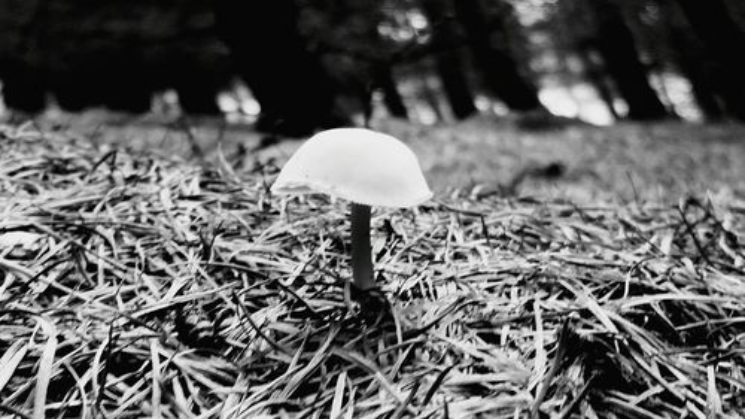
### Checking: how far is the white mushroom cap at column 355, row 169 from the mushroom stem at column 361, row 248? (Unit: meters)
approximately 0.026 m

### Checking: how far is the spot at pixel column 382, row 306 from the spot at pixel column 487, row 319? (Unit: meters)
approximately 0.029 m

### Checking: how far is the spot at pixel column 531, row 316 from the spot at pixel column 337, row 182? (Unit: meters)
approximately 0.066 m

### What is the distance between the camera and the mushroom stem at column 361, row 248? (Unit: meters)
approximately 0.213 m

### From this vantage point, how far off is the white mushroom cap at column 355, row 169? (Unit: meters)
approximately 0.196 m

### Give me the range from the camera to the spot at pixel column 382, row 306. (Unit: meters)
approximately 0.214 m

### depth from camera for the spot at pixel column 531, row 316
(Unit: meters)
approximately 0.214 m

